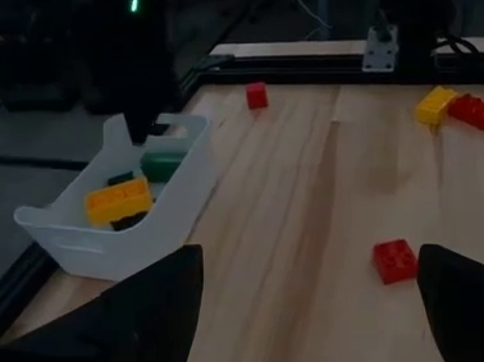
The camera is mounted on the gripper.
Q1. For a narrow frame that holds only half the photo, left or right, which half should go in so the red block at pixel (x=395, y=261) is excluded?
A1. Left.

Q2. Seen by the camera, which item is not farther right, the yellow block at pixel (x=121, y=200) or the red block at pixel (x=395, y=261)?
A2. The yellow block.

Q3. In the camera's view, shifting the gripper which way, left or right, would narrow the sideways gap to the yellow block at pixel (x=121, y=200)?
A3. Left.

